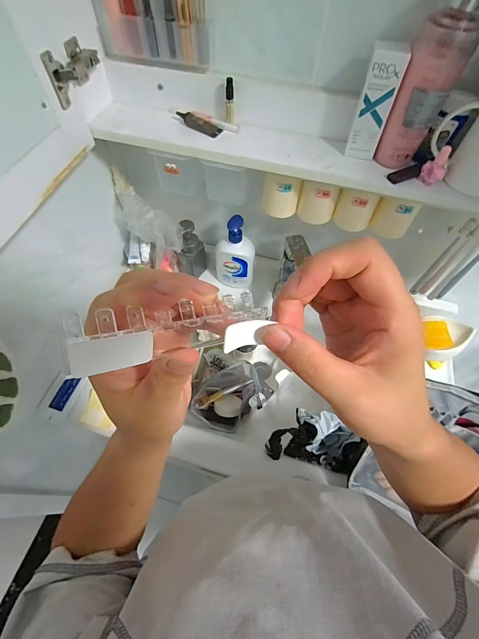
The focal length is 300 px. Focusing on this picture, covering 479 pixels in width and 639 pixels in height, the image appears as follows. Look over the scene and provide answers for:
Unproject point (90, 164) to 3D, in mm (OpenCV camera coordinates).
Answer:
(-279, -291, 561)

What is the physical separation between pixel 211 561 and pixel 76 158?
53.8cm

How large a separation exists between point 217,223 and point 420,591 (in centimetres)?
67.8

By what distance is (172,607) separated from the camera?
20.1 cm

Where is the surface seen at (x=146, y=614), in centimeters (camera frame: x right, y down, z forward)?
(-6.4, 20.3, 20.6)

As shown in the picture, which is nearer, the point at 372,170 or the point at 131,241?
the point at 372,170

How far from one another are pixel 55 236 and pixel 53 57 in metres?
0.261

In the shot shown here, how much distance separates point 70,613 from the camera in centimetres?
21.8

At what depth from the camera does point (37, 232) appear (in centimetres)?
50.3

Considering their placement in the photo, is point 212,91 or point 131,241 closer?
point 212,91

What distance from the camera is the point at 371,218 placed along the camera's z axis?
534 mm

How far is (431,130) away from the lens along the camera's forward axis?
412mm

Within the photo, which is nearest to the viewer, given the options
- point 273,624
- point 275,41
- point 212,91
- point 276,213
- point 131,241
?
point 273,624

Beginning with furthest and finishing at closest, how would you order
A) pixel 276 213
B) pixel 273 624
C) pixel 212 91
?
pixel 276 213 > pixel 212 91 > pixel 273 624

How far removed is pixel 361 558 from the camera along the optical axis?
216 mm

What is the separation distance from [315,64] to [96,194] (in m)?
0.443

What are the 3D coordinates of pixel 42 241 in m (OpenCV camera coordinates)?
(-0.340, -0.135, 0.517)

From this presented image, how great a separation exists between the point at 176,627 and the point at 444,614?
6.64 inches

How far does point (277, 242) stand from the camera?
73.3cm

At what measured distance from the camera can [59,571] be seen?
24.3cm

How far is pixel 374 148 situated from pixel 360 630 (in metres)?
0.525

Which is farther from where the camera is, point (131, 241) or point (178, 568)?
point (131, 241)

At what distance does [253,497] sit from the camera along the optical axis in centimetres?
32.2
